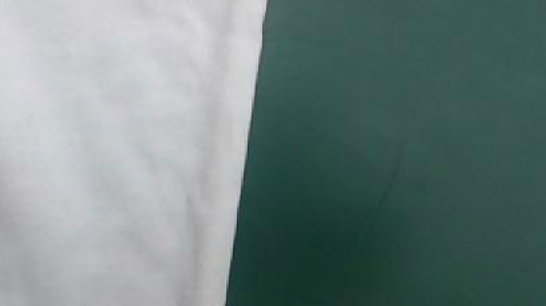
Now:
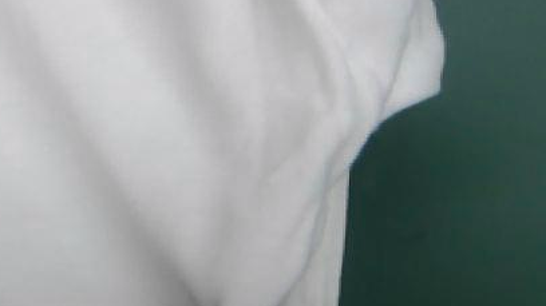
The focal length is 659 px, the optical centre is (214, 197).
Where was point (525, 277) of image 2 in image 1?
out of view
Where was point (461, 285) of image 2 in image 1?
out of view
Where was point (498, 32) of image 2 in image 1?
out of view
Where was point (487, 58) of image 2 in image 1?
out of view
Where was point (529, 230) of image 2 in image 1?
out of view
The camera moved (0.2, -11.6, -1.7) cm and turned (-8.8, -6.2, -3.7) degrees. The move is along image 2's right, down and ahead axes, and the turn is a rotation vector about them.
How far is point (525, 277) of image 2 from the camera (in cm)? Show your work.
Match in image 1: out of view, so can't triangulate
Estimated depth ~ 20.1 cm
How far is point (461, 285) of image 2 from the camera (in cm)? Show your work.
Match in image 1: out of view, so can't triangulate
Estimated depth ~ 20.5 cm
